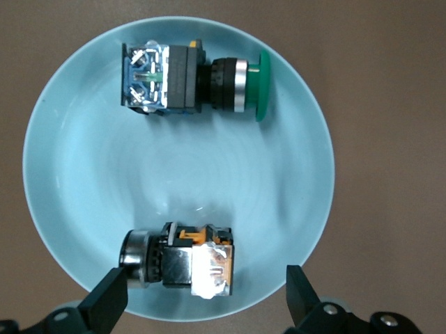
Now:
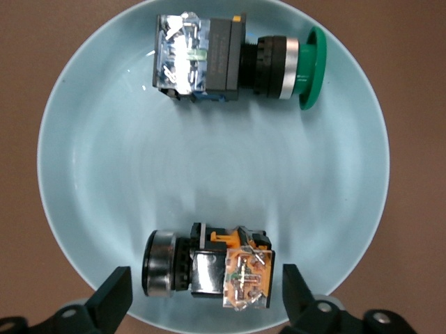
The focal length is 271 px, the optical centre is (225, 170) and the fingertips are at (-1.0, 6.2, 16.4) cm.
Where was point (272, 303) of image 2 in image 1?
[235, 291]
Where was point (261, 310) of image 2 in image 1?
[226, 297]
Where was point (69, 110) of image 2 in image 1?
[50, 126]
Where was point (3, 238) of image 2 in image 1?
out of view
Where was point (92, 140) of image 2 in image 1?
[73, 152]
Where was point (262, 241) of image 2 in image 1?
[225, 237]
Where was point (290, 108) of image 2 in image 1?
[248, 118]
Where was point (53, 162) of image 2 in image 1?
[37, 172]
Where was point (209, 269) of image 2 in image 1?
[178, 263]
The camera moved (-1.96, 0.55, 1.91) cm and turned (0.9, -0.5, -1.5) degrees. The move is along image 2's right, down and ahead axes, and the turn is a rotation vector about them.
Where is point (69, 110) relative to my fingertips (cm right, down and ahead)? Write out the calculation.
In image 1: (50, 126)
Lens distortion: small
Corrected for the turn = (50, 126) rotated by (-0.9, 0.5, 1.5) degrees = (55, 126)
Disparity in y = 126 - 110 = 16 px
Pixels from centre = 126 - 170 = -44 px
Depth = (focal length * move down - pixels from centre * move ahead) / disparity = (271 * 0.55 - (-44) * 1.91) / 16 = (149.05 - (-84.04)) / 16 = 233.09 / 16 = 14.6 cm
Right of the camera = (x - centre x) * depth / focal length = (69 - 225) * 14.6 / 271 = -8.4 cm
Down from the camera = (y - centre y) * depth / focal length = (110 - 170) * 14.6 / 271 = -3.2 cm
Offset = (right, down, depth) - fingertips = (-8.4, -3.2, 14.6) - (-1.0, 6.2, 16.4) = (-7.4, -9.4, -1.8) cm
Between the fingers? no
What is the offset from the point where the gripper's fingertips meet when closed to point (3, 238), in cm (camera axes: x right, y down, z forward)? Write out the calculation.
In image 1: out of view, so can't triangulate
Estimated depth: about 16.8 cm
Right of the camera: about -13.9 cm
Down from the camera: about 4.3 cm
Offset = (right, down, depth) - fingertips = (-13.9, 4.3, 16.8) - (-1.0, 6.2, 16.4) = (-12.9, -1.9, 0.4) cm
Between the fingers? no
